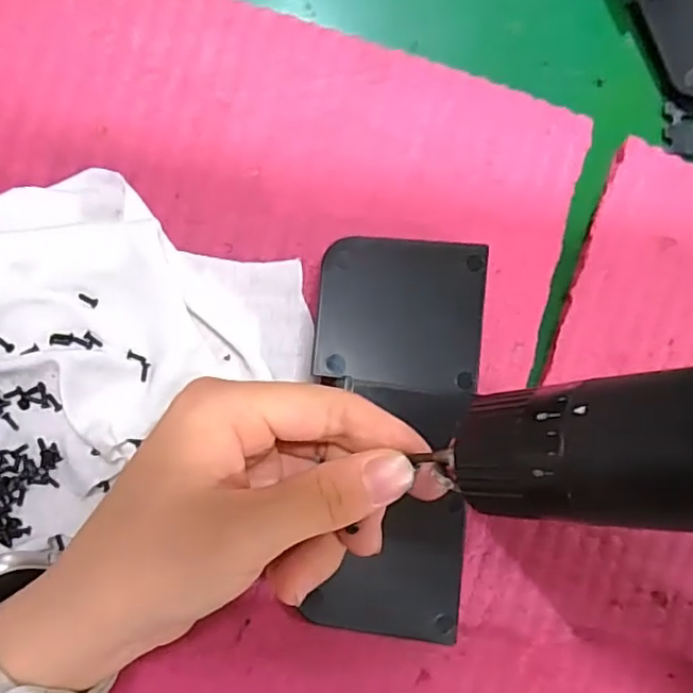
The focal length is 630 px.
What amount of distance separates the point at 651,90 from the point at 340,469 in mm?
264

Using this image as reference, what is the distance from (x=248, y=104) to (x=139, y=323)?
0.357ft

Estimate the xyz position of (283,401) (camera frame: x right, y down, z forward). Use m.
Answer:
(-0.020, 0.018, 0.192)

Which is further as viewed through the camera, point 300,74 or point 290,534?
point 300,74

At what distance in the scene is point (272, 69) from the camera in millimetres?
302

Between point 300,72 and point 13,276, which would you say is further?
point 300,72

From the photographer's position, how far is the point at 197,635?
0.798 ft

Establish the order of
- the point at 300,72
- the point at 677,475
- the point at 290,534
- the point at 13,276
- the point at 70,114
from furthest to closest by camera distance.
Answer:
the point at 300,72 → the point at 70,114 → the point at 13,276 → the point at 290,534 → the point at 677,475

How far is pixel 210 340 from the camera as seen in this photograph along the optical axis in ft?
0.867

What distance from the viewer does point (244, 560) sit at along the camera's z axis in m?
0.173

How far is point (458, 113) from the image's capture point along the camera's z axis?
1.030ft

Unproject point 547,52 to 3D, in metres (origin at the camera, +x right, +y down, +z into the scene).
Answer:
(0.091, -0.133, 0.340)

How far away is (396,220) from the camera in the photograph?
0.982 feet

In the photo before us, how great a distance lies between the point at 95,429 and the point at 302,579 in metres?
0.111

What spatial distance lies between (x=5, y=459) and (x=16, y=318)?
5.8cm

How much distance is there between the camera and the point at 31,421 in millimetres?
246

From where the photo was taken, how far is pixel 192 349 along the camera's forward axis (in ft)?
0.850

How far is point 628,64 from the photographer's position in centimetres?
34.7

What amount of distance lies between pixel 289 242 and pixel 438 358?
8.3cm

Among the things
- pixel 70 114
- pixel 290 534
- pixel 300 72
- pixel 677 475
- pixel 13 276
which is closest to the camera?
pixel 677 475

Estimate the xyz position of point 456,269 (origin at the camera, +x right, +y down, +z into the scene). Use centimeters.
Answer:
(4.3, -2.9, 27.7)

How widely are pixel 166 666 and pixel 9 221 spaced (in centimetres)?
19.2
